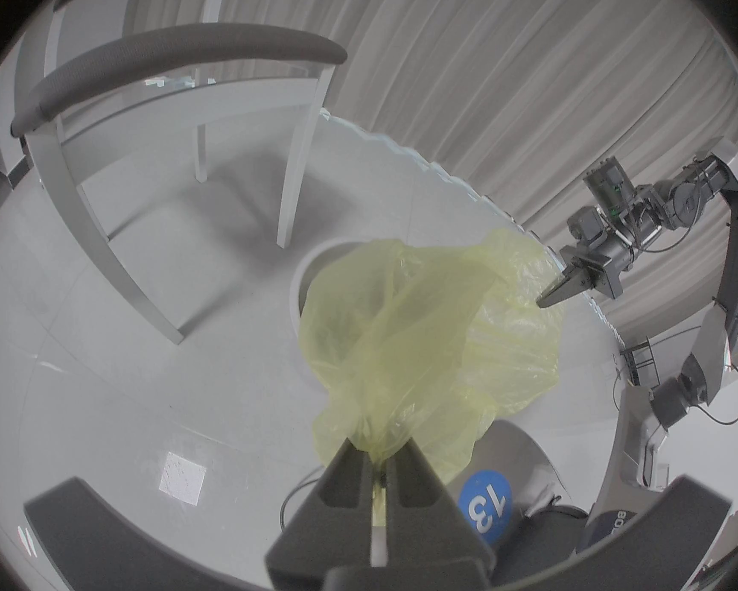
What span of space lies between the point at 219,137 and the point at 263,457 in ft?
3.505

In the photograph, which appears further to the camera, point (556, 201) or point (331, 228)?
point (556, 201)

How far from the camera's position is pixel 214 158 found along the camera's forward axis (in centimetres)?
60.1

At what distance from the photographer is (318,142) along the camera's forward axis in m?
0.869

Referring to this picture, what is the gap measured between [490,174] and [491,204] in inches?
8.37

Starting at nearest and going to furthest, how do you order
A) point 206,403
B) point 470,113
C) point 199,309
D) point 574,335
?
point 206,403 < point 199,309 < point 470,113 < point 574,335

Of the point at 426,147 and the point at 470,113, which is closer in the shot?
the point at 470,113

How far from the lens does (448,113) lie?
0.926m

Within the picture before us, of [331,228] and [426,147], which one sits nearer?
[331,228]

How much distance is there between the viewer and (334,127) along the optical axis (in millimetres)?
1014

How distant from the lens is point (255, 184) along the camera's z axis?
0.611 m

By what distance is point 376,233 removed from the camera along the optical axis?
28.01 inches

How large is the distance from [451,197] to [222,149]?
108.6 cm

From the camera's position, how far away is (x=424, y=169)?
3.741 feet

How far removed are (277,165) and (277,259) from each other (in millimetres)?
426

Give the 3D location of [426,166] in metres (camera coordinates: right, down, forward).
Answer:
(0.338, -0.769, 1.179)

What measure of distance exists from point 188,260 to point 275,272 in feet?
0.712

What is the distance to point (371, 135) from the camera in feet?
3.638

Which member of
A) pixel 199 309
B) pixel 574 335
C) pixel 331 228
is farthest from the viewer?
pixel 574 335

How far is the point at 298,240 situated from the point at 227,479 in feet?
1.852

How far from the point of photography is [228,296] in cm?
43.3

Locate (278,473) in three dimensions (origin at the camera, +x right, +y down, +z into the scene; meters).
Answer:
(-0.166, 0.321, 0.310)

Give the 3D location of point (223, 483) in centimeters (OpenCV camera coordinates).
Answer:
(-25.8, 32.5, 26.2)
